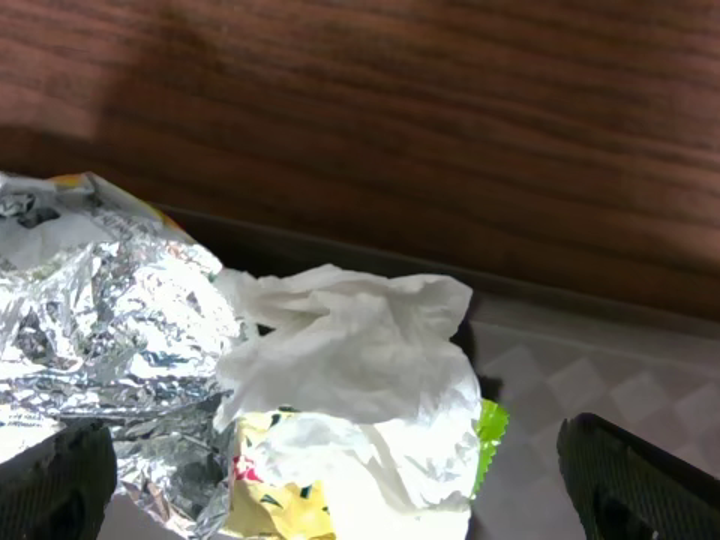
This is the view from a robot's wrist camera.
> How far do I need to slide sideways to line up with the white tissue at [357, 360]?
6 millimetres right
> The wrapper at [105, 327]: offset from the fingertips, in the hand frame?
46 millimetres left, then 18 millimetres up, then 14 millimetres forward
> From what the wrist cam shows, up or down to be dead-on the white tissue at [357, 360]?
Up
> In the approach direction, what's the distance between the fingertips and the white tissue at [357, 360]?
Around 9 millimetres
